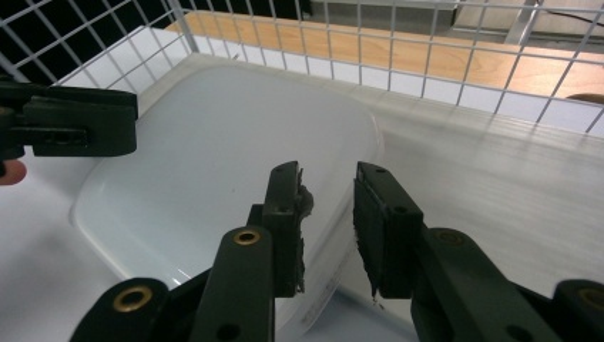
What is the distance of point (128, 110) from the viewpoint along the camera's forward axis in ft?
0.476

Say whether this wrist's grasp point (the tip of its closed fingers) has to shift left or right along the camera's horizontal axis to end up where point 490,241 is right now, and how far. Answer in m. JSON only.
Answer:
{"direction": "right", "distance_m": 0.089}

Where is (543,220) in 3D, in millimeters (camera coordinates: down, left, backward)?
(26, -126, -160)

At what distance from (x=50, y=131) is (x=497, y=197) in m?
0.226

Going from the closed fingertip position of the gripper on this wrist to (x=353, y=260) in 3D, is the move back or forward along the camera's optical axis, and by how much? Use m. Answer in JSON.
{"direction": "forward", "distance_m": 0.055}

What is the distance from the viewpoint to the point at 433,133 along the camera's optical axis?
8.36 inches

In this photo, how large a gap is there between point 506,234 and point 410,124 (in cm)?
9.4

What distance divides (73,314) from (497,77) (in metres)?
0.380

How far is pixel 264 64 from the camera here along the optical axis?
323mm

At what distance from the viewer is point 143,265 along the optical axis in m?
0.143

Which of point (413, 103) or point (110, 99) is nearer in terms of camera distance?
point (110, 99)

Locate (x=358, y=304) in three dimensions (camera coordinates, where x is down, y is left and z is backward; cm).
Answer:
(7.2, -3.1, -16.6)

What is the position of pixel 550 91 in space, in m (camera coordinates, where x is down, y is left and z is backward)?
(-0.066, -0.208, -0.257)

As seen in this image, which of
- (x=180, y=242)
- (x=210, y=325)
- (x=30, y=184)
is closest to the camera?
(x=210, y=325)

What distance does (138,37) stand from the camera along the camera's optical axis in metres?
0.423

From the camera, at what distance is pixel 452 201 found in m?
0.177

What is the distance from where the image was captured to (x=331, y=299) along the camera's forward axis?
0.557ft

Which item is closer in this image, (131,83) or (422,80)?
(422,80)

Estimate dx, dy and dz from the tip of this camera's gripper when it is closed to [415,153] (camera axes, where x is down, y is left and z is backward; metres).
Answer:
(-0.018, -0.066, -0.092)

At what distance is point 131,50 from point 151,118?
284 mm

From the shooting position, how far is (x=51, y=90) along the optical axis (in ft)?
0.486

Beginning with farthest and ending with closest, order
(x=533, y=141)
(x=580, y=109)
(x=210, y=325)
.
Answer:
(x=580, y=109)
(x=533, y=141)
(x=210, y=325)

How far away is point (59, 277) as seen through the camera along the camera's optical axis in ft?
0.689

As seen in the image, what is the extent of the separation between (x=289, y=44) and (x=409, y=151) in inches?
10.14

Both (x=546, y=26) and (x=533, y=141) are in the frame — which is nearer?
(x=533, y=141)

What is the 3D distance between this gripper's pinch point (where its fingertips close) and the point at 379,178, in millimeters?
29

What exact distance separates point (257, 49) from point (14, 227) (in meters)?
0.276
